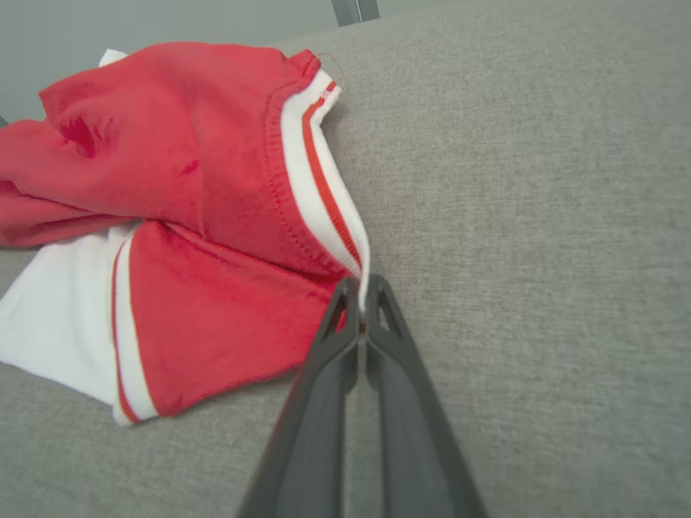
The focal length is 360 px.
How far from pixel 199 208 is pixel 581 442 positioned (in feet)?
0.464

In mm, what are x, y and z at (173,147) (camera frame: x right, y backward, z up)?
(-75, -155, 49)

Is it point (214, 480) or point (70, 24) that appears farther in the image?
point (70, 24)

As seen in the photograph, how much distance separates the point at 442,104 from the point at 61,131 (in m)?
0.220

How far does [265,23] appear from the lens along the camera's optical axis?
2.037 ft

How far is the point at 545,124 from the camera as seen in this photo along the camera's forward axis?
148 millimetres

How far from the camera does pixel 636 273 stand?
0.103m

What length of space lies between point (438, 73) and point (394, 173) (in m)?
0.083

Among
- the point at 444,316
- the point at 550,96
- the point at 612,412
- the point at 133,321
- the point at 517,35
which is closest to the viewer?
the point at 612,412

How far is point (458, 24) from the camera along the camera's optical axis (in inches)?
9.26

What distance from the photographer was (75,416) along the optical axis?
0.434 ft

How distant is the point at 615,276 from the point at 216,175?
13.7 centimetres

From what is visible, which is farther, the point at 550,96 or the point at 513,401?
the point at 550,96

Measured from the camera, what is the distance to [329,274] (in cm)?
12.1

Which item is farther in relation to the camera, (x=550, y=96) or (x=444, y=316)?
(x=550, y=96)

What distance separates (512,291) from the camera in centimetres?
11.0

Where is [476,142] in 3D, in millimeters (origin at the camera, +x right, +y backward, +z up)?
(56, -152, 50)

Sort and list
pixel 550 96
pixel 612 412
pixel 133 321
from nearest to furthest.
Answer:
pixel 612 412, pixel 133 321, pixel 550 96

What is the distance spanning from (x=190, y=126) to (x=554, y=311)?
16.3cm

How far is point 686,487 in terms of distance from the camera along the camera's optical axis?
0.074m

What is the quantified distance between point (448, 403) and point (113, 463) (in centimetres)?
11.3

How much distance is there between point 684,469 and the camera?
7.6 cm

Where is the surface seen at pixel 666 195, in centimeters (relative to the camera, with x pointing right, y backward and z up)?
(10.6, -11.4, 2.1)
